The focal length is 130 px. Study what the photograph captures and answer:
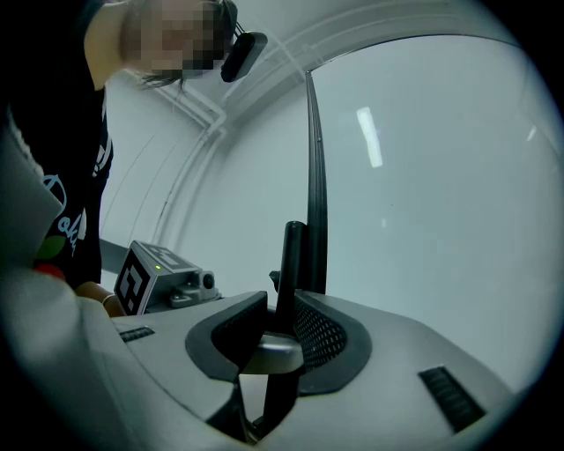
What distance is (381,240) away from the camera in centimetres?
31.1

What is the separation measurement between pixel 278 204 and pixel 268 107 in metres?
1.569

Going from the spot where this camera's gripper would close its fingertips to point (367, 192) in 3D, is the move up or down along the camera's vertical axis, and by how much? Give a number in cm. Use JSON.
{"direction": "up", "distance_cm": 15.2}

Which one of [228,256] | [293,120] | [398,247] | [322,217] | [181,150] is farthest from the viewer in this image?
[181,150]

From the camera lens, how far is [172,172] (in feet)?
3.378

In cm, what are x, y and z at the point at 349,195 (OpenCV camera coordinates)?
(22.9, -9.6, 42.0)

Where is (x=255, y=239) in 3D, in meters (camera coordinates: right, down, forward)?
(-0.138, 0.081, 0.670)

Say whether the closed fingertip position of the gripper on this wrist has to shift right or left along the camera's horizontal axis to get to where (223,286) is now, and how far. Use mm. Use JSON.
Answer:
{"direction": "left", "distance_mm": 337}

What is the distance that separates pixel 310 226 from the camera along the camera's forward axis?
119 millimetres

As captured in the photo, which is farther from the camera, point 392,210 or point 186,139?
point 186,139

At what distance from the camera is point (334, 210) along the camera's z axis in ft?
1.440

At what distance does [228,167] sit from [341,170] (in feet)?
3.968

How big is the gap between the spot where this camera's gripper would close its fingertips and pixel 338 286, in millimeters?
319

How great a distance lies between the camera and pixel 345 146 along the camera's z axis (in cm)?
48.5

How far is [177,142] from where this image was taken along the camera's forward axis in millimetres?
1064

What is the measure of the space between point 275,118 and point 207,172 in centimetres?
91.7

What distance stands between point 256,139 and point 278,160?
59.7cm

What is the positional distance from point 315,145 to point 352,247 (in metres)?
0.320

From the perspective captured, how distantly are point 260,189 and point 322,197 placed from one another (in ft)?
2.336

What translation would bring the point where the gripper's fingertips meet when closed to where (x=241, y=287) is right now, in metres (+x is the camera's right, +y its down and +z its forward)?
(-0.192, 0.266, 0.501)

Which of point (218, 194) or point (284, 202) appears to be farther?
point (218, 194)

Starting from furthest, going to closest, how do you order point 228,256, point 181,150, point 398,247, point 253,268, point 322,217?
point 181,150 > point 228,256 > point 253,268 > point 398,247 > point 322,217

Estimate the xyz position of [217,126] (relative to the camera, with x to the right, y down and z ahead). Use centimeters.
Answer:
(-72.1, -107.9, 119.9)

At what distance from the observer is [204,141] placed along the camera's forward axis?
4.148 ft

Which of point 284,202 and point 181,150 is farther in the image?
point 181,150

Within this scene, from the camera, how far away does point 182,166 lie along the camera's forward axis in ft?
3.632

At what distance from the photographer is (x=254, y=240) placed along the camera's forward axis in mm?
672
